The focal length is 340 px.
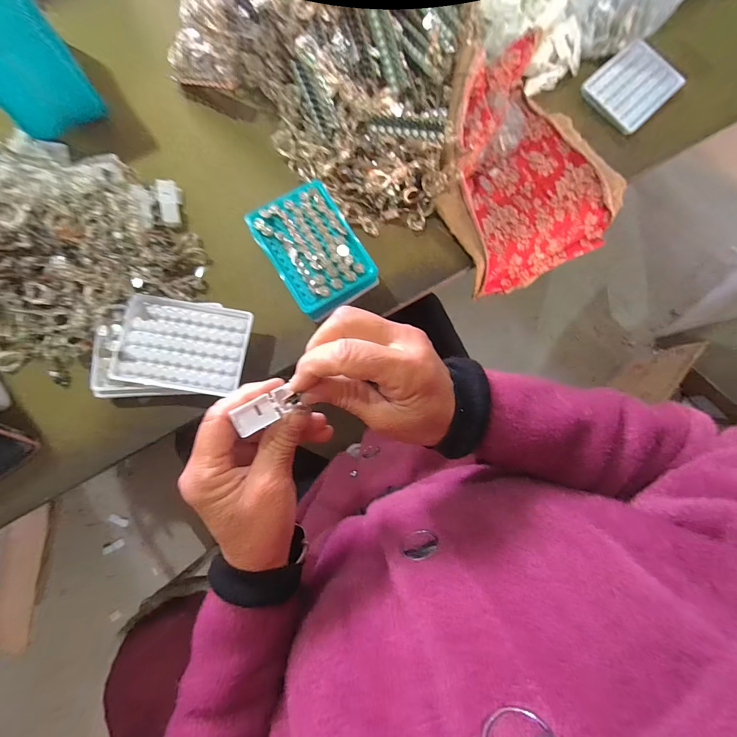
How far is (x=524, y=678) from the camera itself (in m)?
0.156

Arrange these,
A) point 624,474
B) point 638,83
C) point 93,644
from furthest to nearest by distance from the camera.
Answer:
point 93,644
point 638,83
point 624,474

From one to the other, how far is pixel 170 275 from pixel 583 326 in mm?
1249

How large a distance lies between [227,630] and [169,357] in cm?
25.8

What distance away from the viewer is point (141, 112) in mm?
438

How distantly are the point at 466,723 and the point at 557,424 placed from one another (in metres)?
0.183

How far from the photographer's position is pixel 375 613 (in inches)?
8.73

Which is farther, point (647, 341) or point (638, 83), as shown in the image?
point (647, 341)

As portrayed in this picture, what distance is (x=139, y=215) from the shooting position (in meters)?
0.383

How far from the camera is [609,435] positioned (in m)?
0.255

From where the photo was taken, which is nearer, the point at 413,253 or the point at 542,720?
the point at 542,720

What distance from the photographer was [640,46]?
498mm

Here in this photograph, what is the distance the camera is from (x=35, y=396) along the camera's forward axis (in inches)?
14.69

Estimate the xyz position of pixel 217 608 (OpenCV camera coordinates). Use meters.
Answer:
(-0.103, 0.164, 0.232)

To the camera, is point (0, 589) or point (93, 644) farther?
point (93, 644)

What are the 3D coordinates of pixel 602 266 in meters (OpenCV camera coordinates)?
(0.804, -0.351, 1.171)

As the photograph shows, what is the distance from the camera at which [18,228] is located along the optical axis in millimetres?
332

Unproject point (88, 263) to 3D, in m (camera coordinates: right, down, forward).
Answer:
(-0.283, -0.106, 0.344)

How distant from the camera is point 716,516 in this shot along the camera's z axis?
0.634 ft

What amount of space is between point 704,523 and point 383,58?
0.527 metres

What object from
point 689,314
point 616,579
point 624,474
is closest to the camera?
point 616,579

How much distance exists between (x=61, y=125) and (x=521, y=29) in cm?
58.6

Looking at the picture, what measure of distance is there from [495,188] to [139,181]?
444 millimetres
